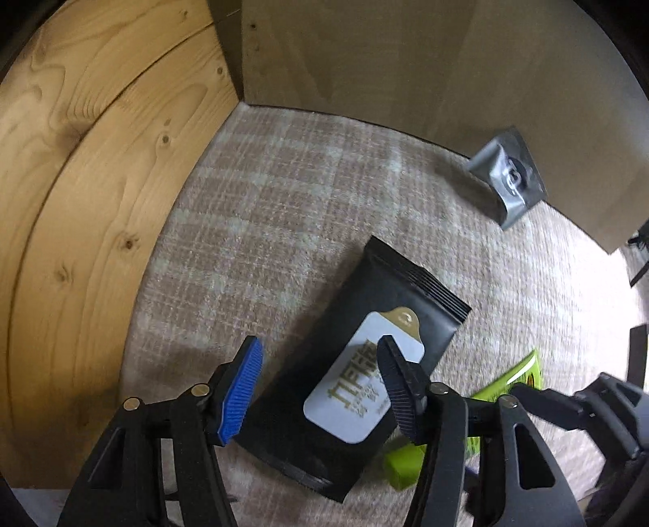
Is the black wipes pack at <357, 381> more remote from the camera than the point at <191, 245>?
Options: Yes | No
No
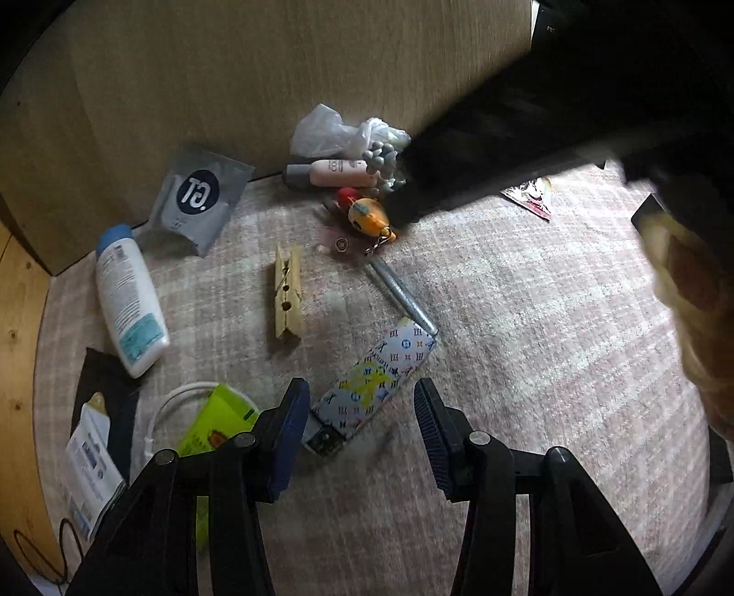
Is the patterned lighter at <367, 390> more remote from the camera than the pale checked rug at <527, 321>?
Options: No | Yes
No
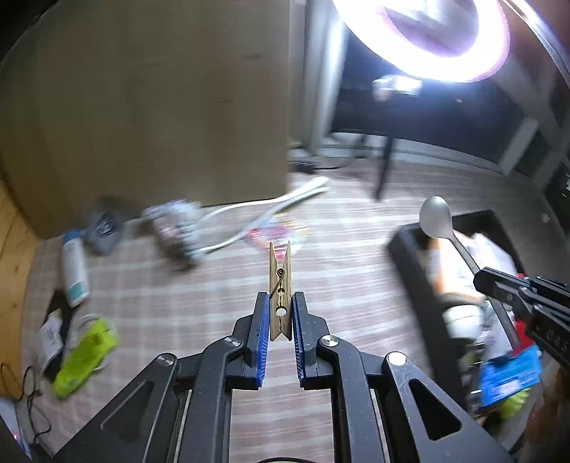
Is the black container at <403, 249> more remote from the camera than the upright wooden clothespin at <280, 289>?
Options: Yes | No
Yes
